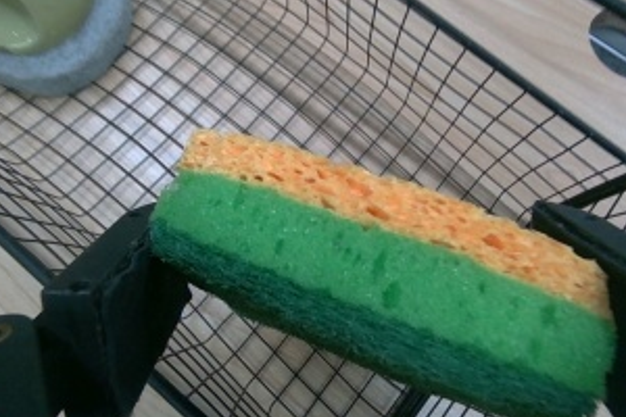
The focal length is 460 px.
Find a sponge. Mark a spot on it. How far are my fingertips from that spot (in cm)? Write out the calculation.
Where the fingertips would meet: at (350, 222), depth ≈ 11.2 cm
Sponge: at (349, 257), depth ≈ 6.4 cm
Forward = object depth − fingertip depth = 6.4 − 11.2 = -4.8 cm
Right of the fingertips ≈ -0.4 cm
Down from the fingertips ≈ 0.2 cm
Straight-line distance = √(forward² + right² + down²) = √((-4.8)² + (-0.4)² + 0.2²) = 4.8 cm
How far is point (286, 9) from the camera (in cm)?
24.4
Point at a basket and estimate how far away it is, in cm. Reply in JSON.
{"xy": [286, 51], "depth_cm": 23.6}
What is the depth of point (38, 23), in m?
0.196
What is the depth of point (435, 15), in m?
0.156
